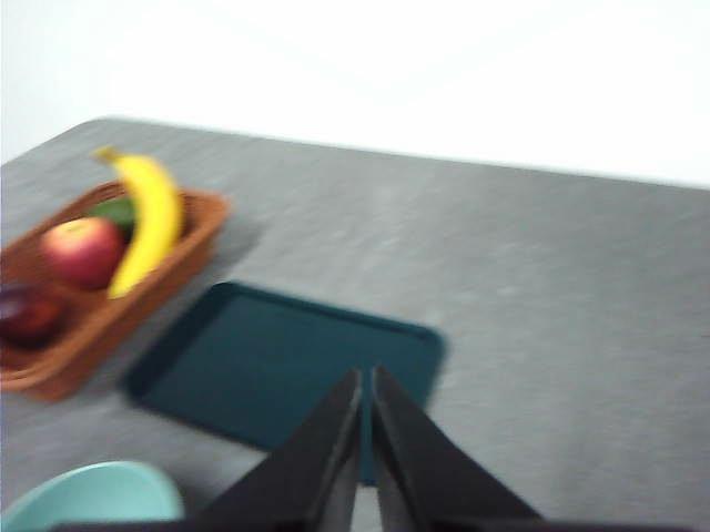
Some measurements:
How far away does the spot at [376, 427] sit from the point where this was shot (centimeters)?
10.5 cm

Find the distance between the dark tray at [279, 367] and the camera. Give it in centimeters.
46.2 cm

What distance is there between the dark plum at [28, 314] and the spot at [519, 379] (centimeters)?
45.0 cm

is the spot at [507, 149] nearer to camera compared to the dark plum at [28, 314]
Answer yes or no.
no

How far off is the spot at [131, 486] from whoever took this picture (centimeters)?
33.5 cm

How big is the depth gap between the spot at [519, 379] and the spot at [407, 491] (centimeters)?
36.4 cm

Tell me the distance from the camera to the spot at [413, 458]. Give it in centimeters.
8.1 cm

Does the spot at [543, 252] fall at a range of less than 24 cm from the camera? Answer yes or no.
no

